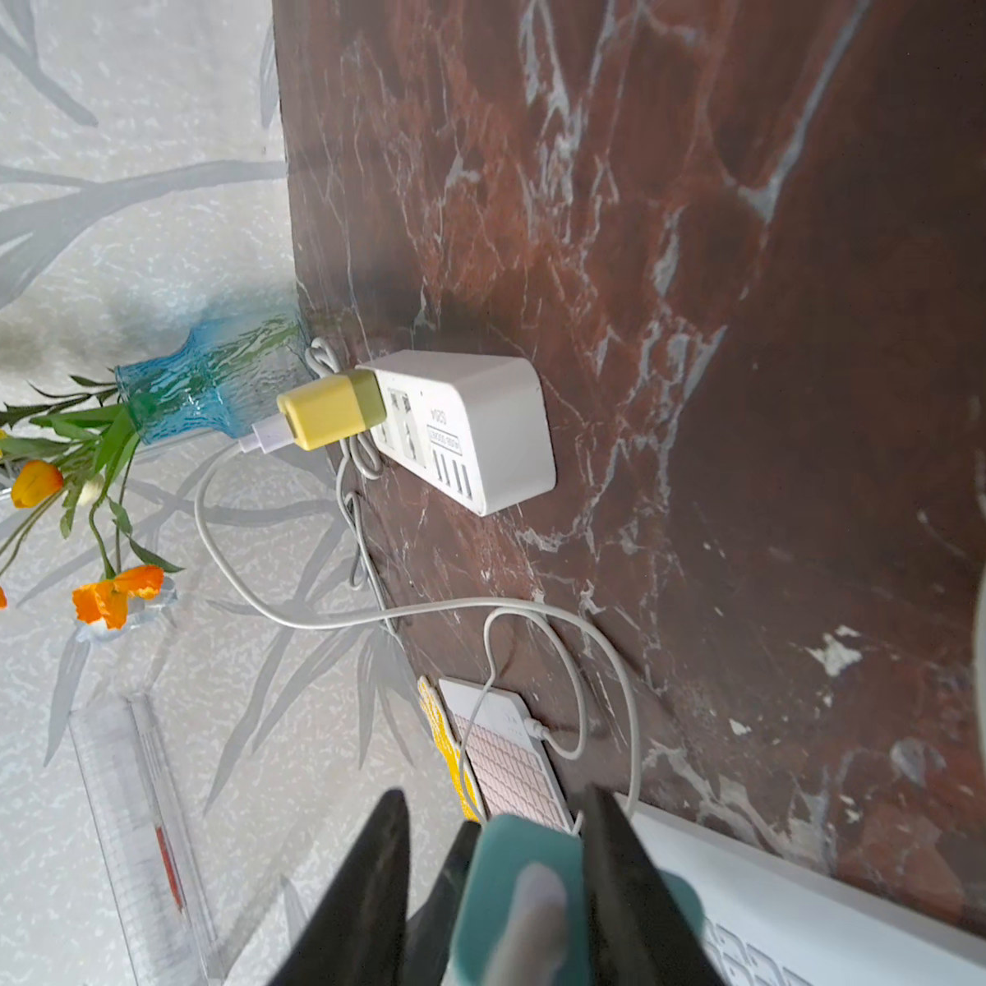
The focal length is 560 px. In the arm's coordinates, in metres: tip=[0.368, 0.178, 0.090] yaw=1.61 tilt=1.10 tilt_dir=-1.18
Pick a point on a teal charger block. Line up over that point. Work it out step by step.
Teal charger block: at (518, 844)
Where the gripper would land: (822, 609)
Gap right in the picture ~ 0.004 m
Gap up in the picture ~ -0.007 m
Picture right, in the arm's axes = (cos(yaw), sin(yaw)) = (cos(1.61), sin(1.61)) = (-0.039, 0.999)
Picture up, in the arm's axes = (-sin(yaw), cos(yaw)) = (-0.999, -0.039)
Move = gap right * picture right + gap up * picture up = 0.004 * (-0.039, 0.999) + (-0.007) * (-0.999, -0.039) = (0.007, 0.004) m
Target = tip + move = (0.368, 0.178) + (0.007, 0.004) = (0.375, 0.182) m
Length of the move = sqrt(0.007**2 + 0.004**2) = 0.008 m
Already lined up (within 0.02 m)? 0.008 < 0.02, so yes
